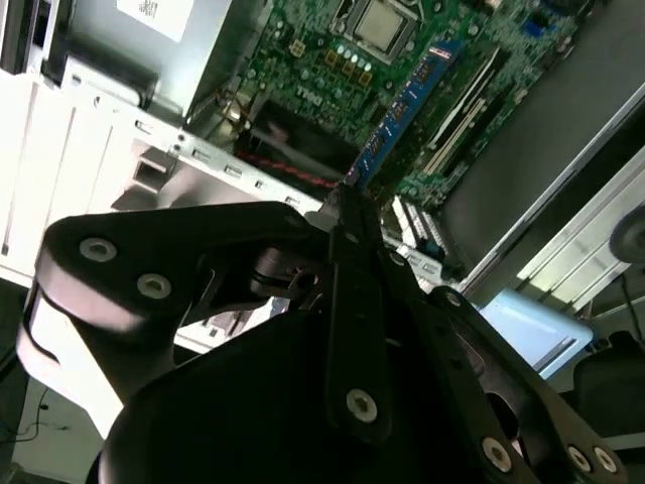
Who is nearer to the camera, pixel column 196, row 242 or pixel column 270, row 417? Pixel column 270, row 417
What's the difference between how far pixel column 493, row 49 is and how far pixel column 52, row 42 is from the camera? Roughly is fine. 3 inches
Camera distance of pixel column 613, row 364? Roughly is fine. 41 inches
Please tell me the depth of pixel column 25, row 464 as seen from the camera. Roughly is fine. 78 inches
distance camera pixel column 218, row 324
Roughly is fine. 22 inches
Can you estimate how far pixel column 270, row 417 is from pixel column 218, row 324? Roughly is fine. 20 inches
